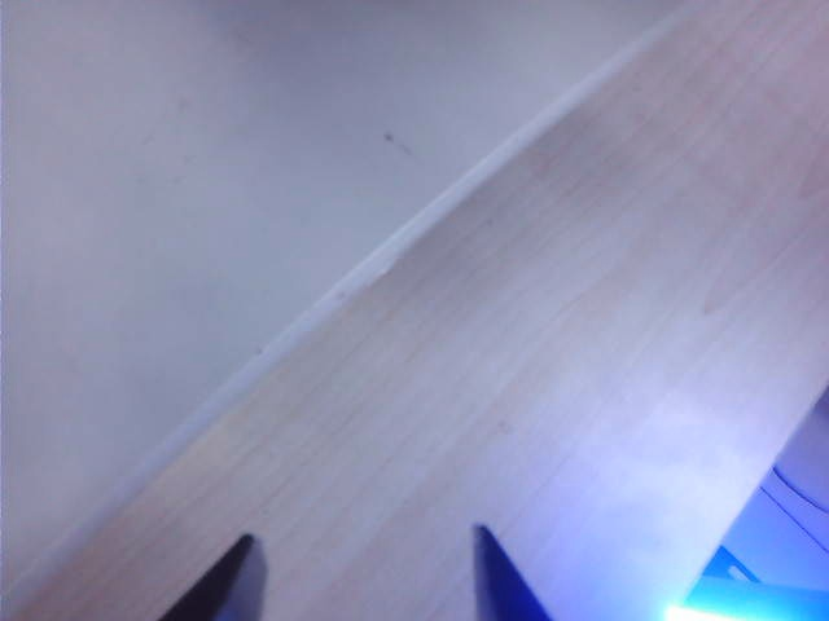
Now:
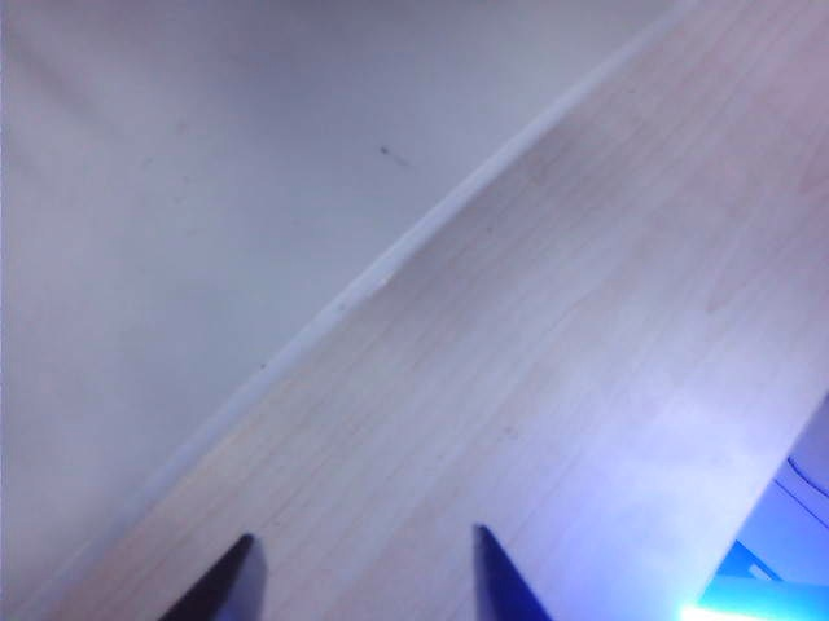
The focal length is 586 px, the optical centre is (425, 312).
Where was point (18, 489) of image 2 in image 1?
[6, 469]
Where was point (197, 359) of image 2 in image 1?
[191, 342]
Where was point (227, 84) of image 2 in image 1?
[229, 65]
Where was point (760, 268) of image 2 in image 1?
[760, 271]
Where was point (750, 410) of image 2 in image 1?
[744, 412]
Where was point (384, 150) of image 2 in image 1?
[386, 138]
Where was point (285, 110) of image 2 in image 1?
[288, 93]
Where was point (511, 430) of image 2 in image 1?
[504, 424]
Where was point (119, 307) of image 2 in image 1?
[113, 287]
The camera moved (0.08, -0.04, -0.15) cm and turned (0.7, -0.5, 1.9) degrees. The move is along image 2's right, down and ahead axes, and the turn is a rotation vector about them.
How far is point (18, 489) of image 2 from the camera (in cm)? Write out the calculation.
Match in image 1: (6, 469)
Lens distortion: small
Without the rotation = (6, 469) rotated by (-0.7, 0.5, -1.9) degrees = (18, 489)
Shift in x = 18 - 18 = 0 px, too small to triangulate
Estimated depth ~ 13.5 cm
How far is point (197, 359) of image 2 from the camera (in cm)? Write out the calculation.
Match in image 1: (191, 342)
Lens distortion: small
Without the rotation = (191, 342) rotated by (-0.7, 0.5, -1.9) degrees = (198, 357)
Shift in y = 357 - 359 = -2 px, too small to triangulate
Estimated depth ~ 14.8 cm
